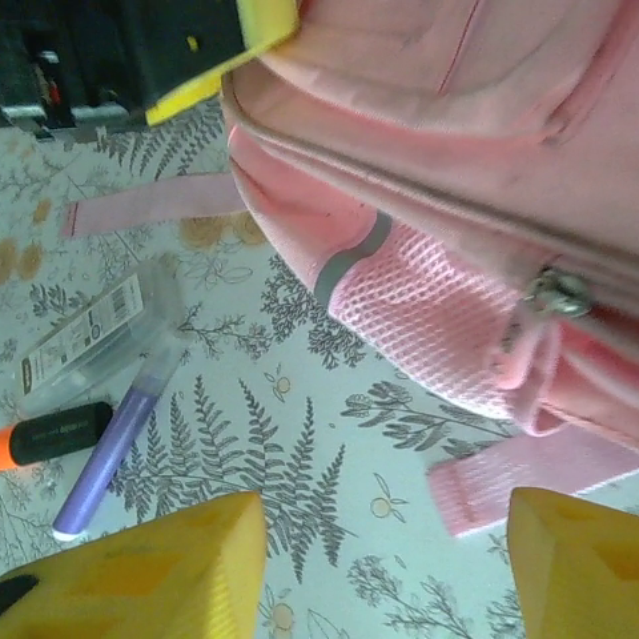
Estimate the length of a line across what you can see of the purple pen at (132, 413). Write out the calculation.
True span ~ 13.3 cm
Opposite edges: (60, 541), (177, 334)
Span in pixels = sqrt((177 - 60)**2 + (541 - 334)**2) = 238 px
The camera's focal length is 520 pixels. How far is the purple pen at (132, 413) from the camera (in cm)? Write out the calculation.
Distance = focal length * true span / span in pixels = 520 * 13.3 / 238 = 29.1 cm
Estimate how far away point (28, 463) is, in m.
0.312
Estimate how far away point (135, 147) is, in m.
0.342
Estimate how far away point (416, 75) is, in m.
0.147
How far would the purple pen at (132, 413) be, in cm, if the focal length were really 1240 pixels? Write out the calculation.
Distance = focal length * true span / span in pixels = 1240 * 13.3 / 238 = 69.3 cm
